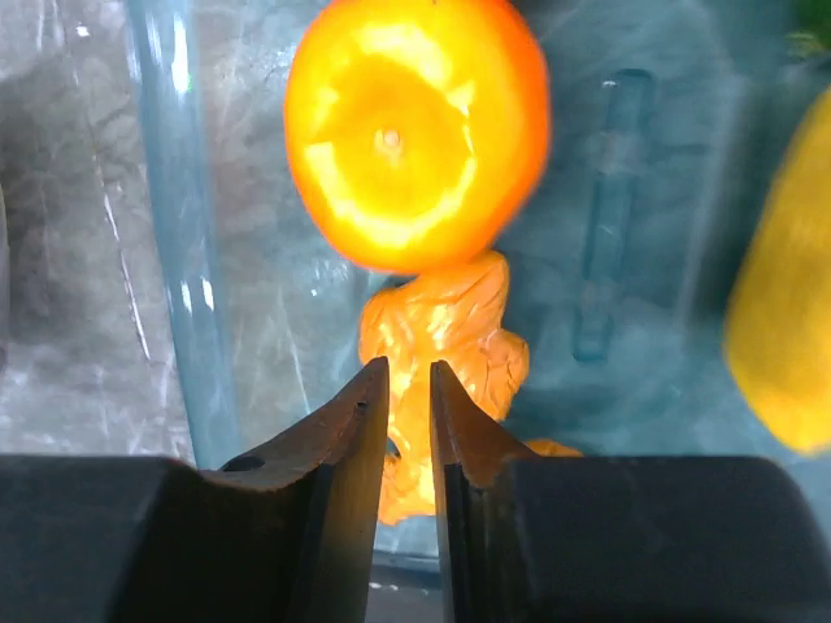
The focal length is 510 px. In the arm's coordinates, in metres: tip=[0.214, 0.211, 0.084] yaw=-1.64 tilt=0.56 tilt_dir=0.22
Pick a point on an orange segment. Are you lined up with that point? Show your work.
Orange segment: at (448, 331)
Spot straight below the gripper: (428, 330)
Offset right in the picture ~ 0.007 m
Offset up in the picture ~ -0.001 m
Picture right, in the arm's axes = (cos(yaw), sin(yaw)) = (cos(-1.64), sin(-1.64)) = (-0.069, -0.998)
Picture up, in the arm's axes = (-sin(yaw), cos(yaw)) = (0.998, -0.069)
Move = offset right * picture right + offset up * picture up = 0.007 * (-0.069, -0.998) + (-0.001) * (0.998, -0.069) = (-0.001, -0.007) m
Goal = tip + move = (0.214, 0.211) + (-0.001, -0.007) = (0.213, 0.204) m
Length of the move = sqrt((-0.001)**2 + (-0.007)**2) = 0.007 m
Lined up (within 0.02 m)? 0.007 < 0.02, so yes
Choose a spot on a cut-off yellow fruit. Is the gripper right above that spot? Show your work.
Cut-off yellow fruit: at (786, 299)
Spot straight below the gripper: (428, 330)
Offset right in the picture ~ 0.111 m
Offset up in the picture ~ 0.017 m
Picture right, in the arm's axes = (cos(yaw), sin(yaw)) = (cos(-1.64), sin(-1.64)) = (-0.069, -0.998)
Picture up, in the arm's axes = (-sin(yaw), cos(yaw)) = (0.998, -0.069)
Move = offset right * picture right + offset up * picture up = 0.111 * (-0.069, -0.998) + 0.017 * (0.998, -0.069) = (0.009, -0.112) m
Goal = tip + move = (0.214, 0.211) + (0.009, -0.112) = (0.223, 0.099) m
Length of the move = sqrt(0.009**2 + (-0.112)**2) = 0.112 m
Lined up (within 0.02 m)? 0.112 >= 0.02, so no
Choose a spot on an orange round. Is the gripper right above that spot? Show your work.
Orange round: at (409, 130)
Spot straight below the gripper: (428, 330)
Offset right in the picture ~ -0.002 m
Offset up in the picture ~ 0.066 m
Picture right, in the arm's axes = (cos(yaw), sin(yaw)) = (cos(-1.64), sin(-1.64)) = (-0.069, -0.998)
Picture up, in the arm's axes = (-sin(yaw), cos(yaw)) = (0.998, -0.069)
Move = offset right * picture right + offset up * picture up = -0.002 * (-0.069, -0.998) + 0.066 * (0.998, -0.069) = (0.066, -0.003) m
Goal = tip + move = (0.214, 0.211) + (0.066, -0.003) = (0.280, 0.208) m
Length of the move = sqrt(0.066**2 + (-0.003)**2) = 0.066 m
Lined up (within 0.02 m)? 0.066 >= 0.02, so no
